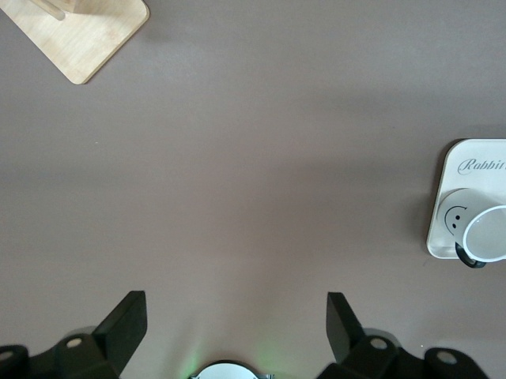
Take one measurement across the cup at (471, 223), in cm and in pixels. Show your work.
Real size ~ 12.9 cm
Edge pixels: (471, 189), (471, 266)
Size in pixels = 266 - 189 = 77 px
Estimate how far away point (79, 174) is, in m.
0.520
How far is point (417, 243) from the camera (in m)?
0.561
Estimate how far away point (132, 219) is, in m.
0.549
